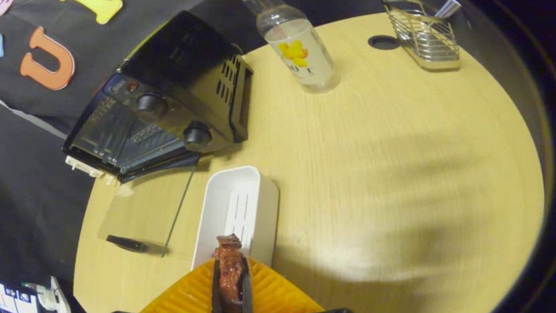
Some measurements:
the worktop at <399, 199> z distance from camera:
0.172 m
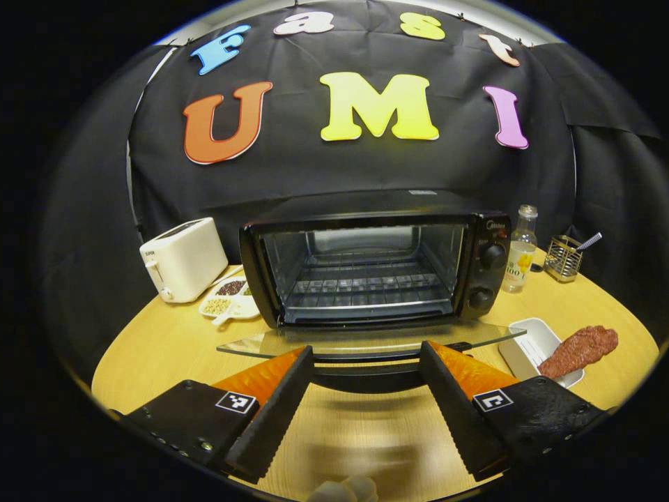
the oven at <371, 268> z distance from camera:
0.378 m
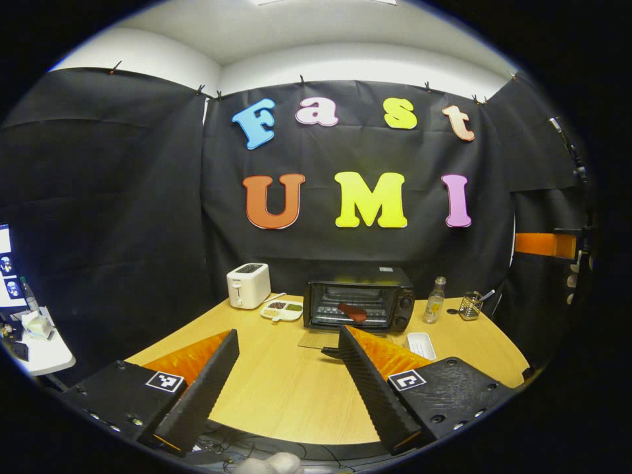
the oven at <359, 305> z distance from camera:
0.677 m
